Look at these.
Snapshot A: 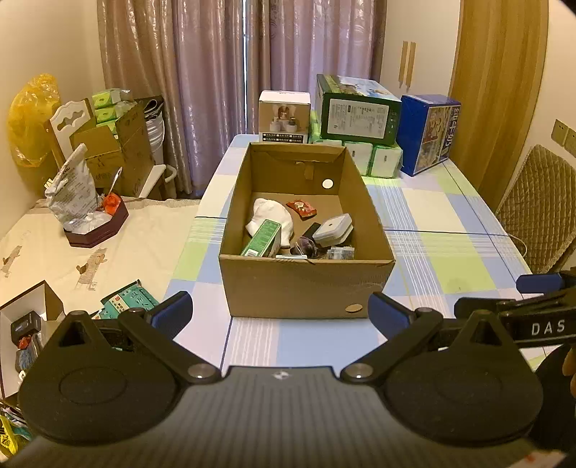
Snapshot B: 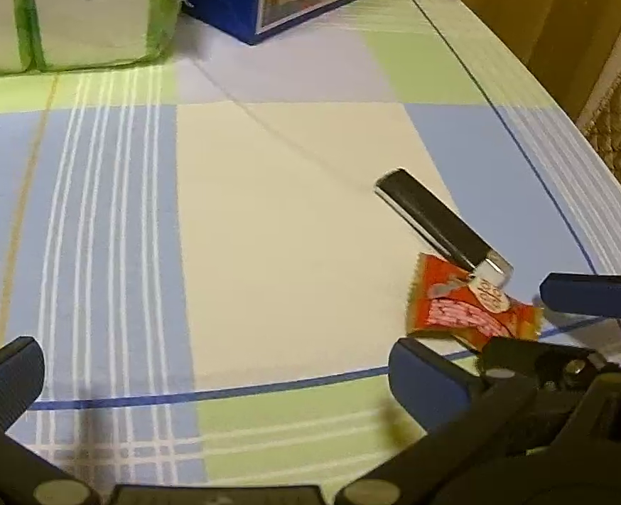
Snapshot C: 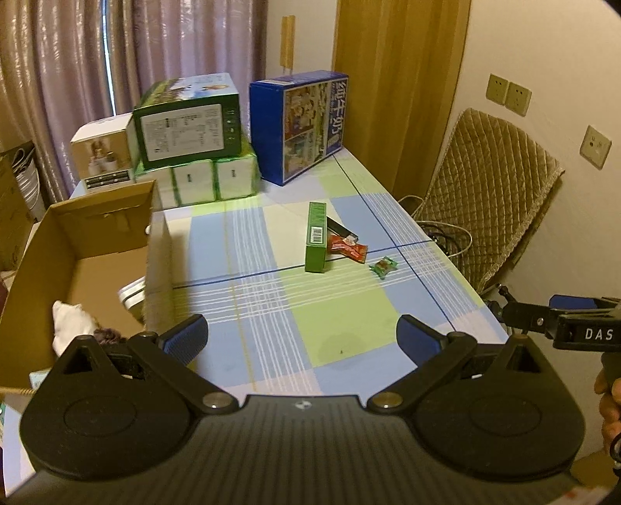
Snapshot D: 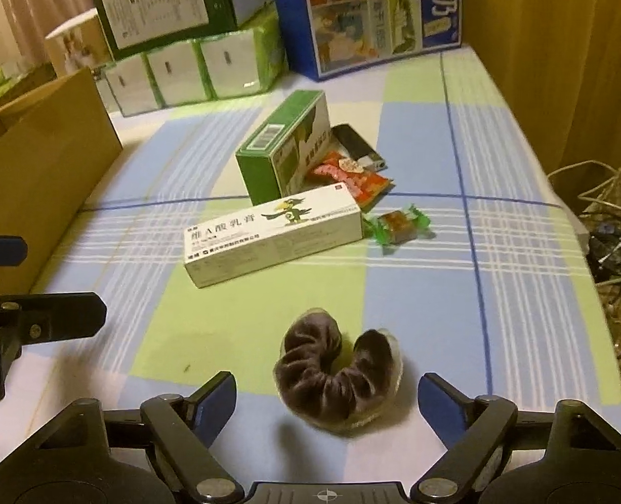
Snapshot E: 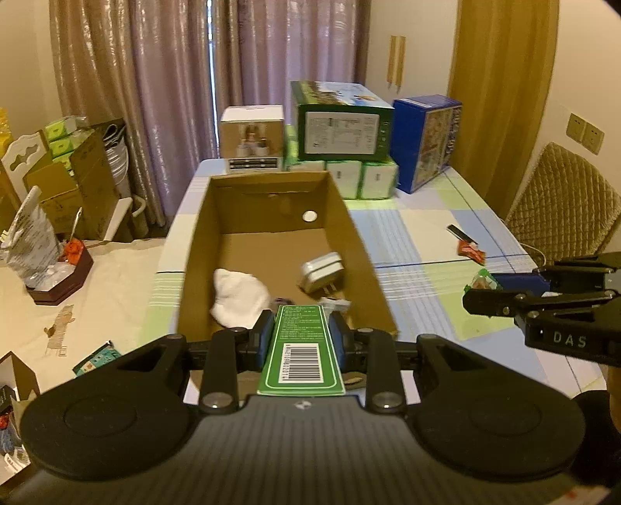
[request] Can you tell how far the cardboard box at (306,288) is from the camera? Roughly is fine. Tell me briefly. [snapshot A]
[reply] Roughly 0.33 m from the viewpoint.
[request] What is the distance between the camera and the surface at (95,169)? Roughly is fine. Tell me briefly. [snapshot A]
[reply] Somewhere near 0.99 m.
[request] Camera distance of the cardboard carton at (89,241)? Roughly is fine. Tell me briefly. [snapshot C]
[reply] Close to 0.42 m.
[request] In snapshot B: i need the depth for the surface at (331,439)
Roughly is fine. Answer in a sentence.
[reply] The camera is 0.19 m from the surface at (331,439).
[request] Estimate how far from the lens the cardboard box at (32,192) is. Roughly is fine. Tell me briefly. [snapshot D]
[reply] 0.30 m, roughly.
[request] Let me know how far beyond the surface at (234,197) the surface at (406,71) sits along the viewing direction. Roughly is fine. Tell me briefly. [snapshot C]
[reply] Something like 0.15 m.
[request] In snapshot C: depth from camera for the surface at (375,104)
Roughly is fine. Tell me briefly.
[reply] Depth: 0.80 m.
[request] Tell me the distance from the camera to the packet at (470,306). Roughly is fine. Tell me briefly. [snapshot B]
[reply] Close to 0.22 m.
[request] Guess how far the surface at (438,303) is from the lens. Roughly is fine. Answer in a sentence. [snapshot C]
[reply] The depth is 0.42 m.
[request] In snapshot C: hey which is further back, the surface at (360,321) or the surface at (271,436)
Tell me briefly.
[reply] Farther: the surface at (360,321)
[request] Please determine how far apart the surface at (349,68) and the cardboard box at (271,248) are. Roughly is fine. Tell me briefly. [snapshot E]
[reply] About 1.31 m apart.
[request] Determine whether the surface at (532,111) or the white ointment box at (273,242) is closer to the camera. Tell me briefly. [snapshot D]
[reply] The white ointment box at (273,242), I think.
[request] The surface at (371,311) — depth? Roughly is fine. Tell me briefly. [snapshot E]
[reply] 0.33 m.
